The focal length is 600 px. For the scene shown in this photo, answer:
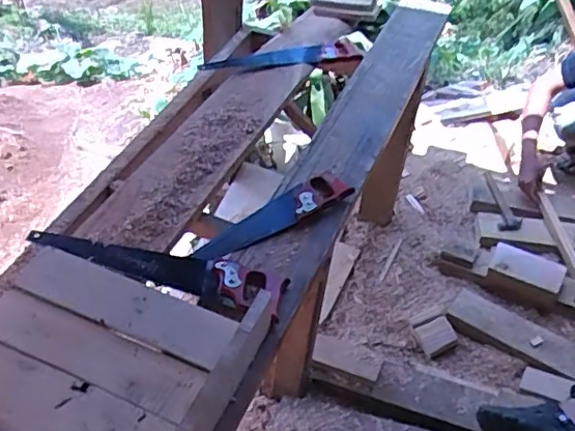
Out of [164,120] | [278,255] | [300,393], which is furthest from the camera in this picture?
[300,393]

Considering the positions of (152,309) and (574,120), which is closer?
(152,309)

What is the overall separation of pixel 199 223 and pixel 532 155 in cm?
130.9

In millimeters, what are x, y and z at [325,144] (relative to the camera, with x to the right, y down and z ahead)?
(82, -153, 1286)

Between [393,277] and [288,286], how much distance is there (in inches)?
36.70

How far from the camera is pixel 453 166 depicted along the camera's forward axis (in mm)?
2213

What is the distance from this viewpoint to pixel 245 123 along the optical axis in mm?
1326

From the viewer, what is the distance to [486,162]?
2.384 meters

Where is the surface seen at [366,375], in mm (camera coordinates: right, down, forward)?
(203, 412, 1540)

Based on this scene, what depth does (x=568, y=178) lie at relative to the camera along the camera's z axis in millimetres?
2349

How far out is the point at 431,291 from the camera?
5.972ft

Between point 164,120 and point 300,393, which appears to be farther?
point 300,393

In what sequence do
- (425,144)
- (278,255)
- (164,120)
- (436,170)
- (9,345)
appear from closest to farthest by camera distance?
1. (9,345)
2. (278,255)
3. (164,120)
4. (436,170)
5. (425,144)

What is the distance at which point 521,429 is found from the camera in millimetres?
1355

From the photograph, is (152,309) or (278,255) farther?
(278,255)

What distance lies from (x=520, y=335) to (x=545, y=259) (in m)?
0.279

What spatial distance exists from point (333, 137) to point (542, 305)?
2.894 feet

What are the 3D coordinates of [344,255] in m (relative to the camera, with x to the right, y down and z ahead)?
(0.183, 0.128, 1.919)

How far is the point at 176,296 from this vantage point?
3.216 ft

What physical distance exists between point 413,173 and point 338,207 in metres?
1.159

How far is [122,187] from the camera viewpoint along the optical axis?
1192mm

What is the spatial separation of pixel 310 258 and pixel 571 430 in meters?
0.771

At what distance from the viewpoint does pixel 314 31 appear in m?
1.675
